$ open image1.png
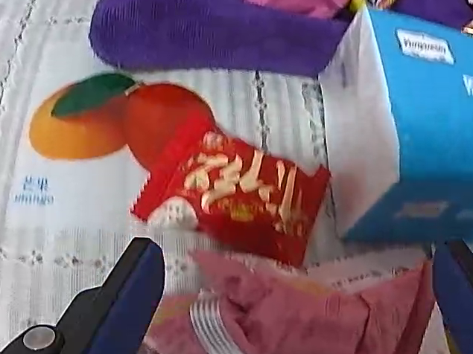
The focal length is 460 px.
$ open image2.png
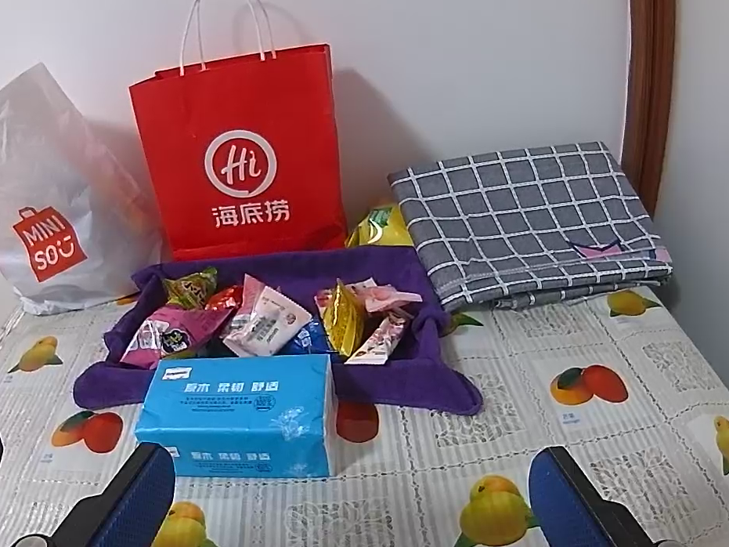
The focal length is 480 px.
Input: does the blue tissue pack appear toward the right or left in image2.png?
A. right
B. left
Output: B
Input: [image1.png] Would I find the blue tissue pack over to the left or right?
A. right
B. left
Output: A
